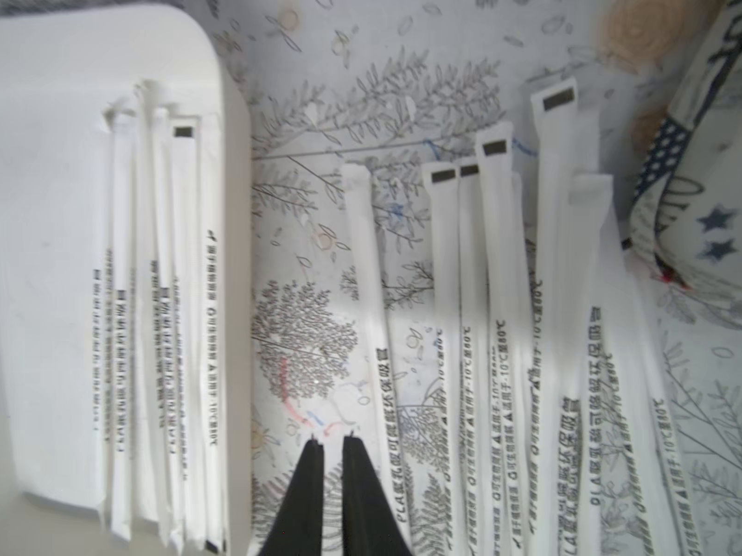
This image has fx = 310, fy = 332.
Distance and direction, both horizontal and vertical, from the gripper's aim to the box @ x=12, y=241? Just 19 cm left and 2 cm up.
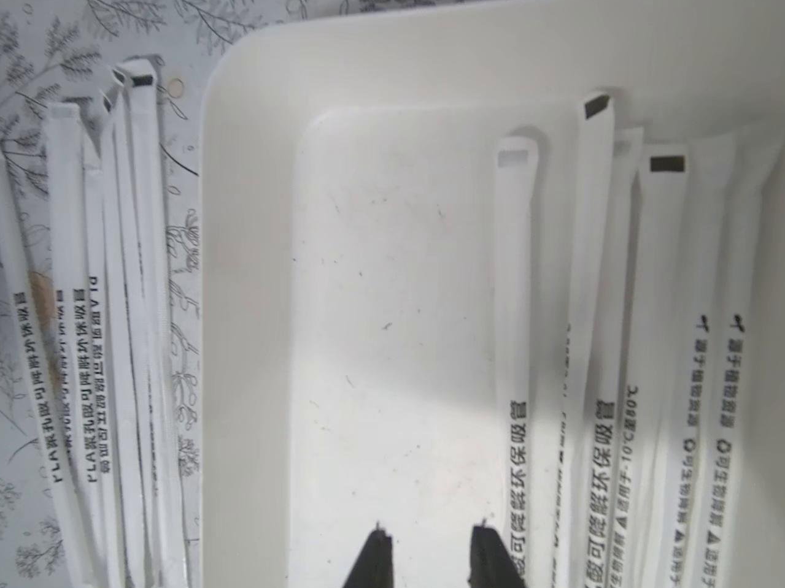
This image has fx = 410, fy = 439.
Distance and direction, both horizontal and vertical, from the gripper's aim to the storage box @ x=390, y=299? Just 2 cm left and 2 cm up.
